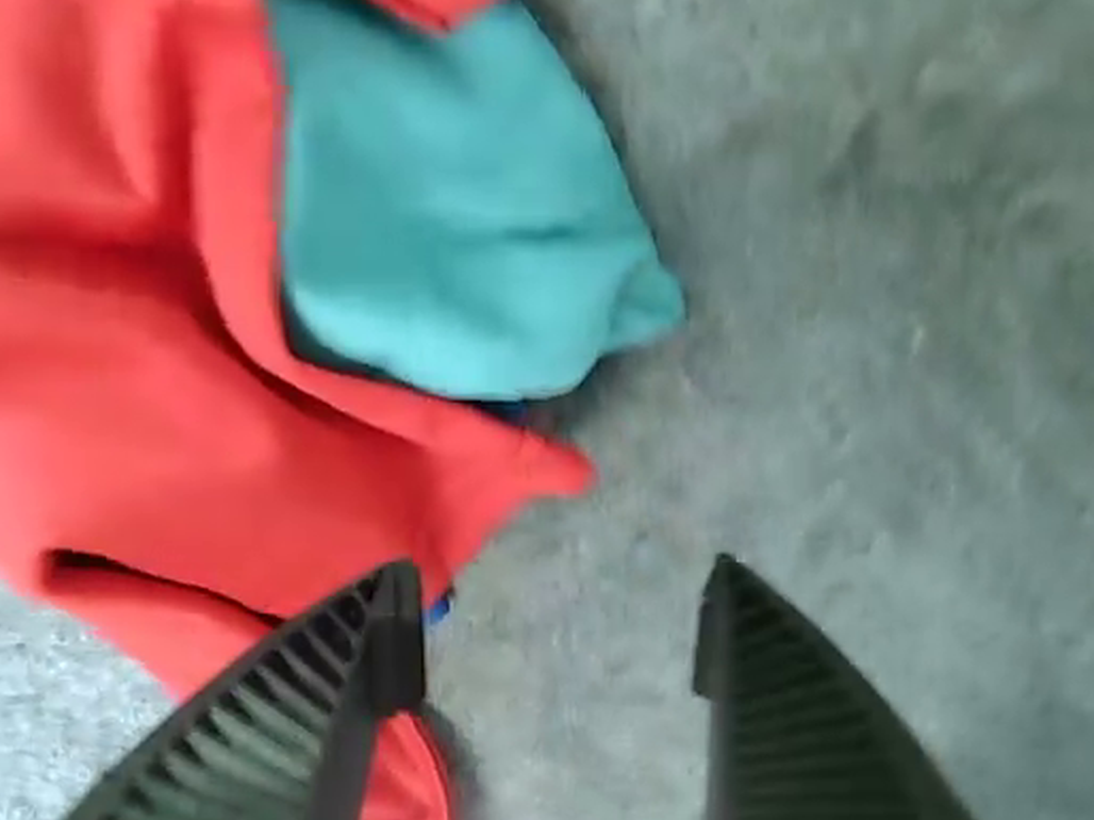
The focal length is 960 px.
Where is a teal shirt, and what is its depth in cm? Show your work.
Pixel: (441, 235)
Opposite edges: (466, 22), (488, 400)
Size in the image = sqrt((488 - 466)^2 + (400 - 22)^2) = 379 px
Actual size ≈ 8.2 cm
Depth = focal length * actual size / size in the image = 960 * 8.2 / 379 = 20.8 cm
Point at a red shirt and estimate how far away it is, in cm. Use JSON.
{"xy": [37, 277], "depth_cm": 17.5}
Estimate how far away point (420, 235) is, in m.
0.204
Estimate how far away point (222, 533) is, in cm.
18.4
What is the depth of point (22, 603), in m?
0.280
